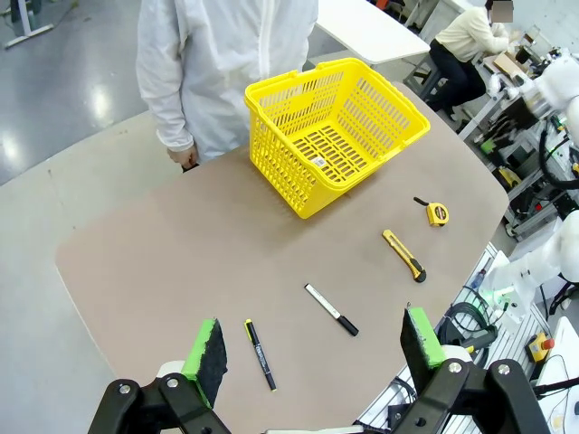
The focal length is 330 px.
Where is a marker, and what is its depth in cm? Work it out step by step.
Pixel: (330, 308)
Opposite edges: (306, 284), (356, 334)
Apparent size = √((356 - 306)² + (334 - 284)²) = 71 px
Real size ≈ 13.7 cm
Depth = focal length · real size / apparent size = 330 · 13.7 / 71 = 63.7 cm
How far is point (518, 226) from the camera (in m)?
2.077
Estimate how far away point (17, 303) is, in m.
1.137
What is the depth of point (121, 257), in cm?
54.6
